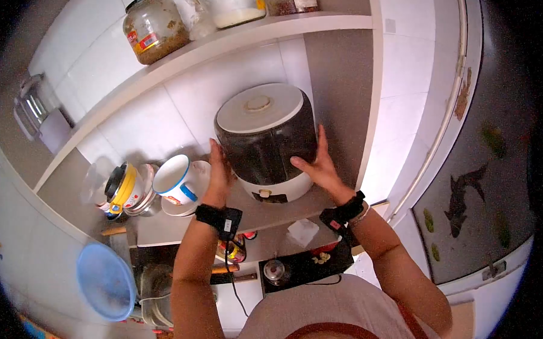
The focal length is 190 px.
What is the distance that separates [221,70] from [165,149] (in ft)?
1.114

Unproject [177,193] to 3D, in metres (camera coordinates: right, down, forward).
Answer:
(-0.254, 0.065, 0.454)

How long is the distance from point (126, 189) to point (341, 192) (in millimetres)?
578

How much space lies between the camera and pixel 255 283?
666mm

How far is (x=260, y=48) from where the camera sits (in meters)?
0.404

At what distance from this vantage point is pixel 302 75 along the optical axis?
1.527ft

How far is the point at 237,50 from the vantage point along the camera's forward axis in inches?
15.91

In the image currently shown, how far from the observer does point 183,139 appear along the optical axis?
0.561 m

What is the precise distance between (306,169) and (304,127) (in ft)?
0.300

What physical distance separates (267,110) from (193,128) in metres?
0.305

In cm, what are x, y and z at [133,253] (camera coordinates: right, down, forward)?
(-52.1, 32.2, 50.3)

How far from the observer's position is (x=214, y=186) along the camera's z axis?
1.237 feet

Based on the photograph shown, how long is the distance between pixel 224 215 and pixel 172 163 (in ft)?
0.863

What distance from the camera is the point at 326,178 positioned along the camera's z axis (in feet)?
1.199

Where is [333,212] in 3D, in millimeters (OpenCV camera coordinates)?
(136, 93, 381)

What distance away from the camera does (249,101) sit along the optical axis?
39.2 cm

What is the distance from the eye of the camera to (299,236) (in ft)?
2.271
